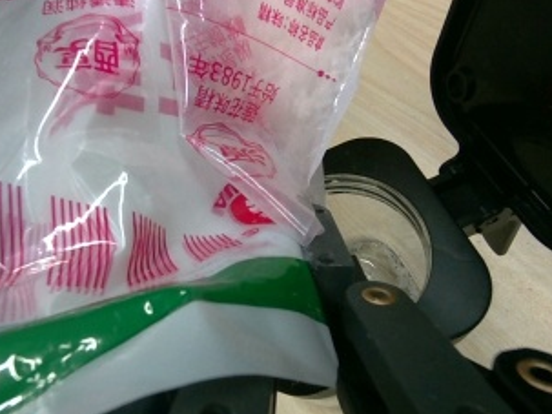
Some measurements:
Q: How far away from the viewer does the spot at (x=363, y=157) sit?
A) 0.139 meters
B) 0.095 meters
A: A)
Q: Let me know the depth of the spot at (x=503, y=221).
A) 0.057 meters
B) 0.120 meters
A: B)
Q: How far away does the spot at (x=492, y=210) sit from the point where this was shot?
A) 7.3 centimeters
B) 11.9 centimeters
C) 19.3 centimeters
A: B)
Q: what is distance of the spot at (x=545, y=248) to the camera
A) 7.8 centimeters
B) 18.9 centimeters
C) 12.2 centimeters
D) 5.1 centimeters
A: B)
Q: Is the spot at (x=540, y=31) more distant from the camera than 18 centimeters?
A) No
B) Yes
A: A)
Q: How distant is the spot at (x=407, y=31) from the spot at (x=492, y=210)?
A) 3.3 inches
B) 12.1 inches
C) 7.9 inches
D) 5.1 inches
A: C)
